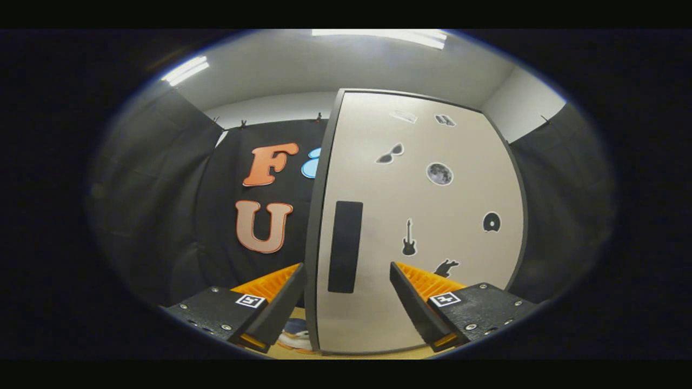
Q1. Taking depth into account, what's the distance between the door @ (432,227) and the handle @ (345,246)?
A1. Best guess: 13.2 centimeters.

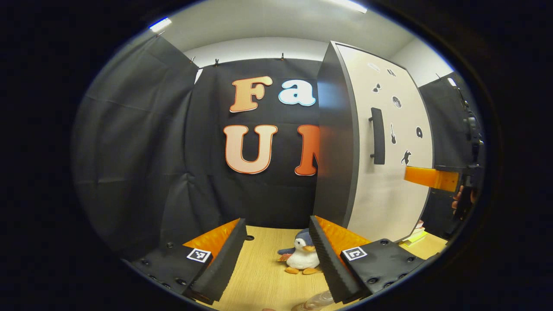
Q2. Taking depth into account, what's the distance between the dark vertical handle @ (378,136) and the penguin plush @ (302,257)?
A2. Best guess: 47.0 centimeters.

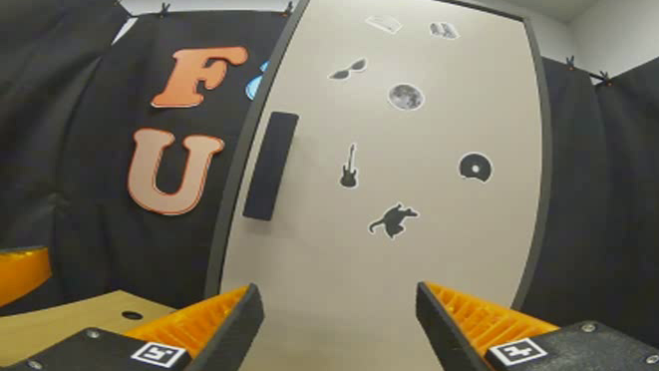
Q3. Taking depth into account, what's the distance between the black vertical handle @ (270,166) and pixel (131,319)?
A3. Best guess: 57.0 centimeters.

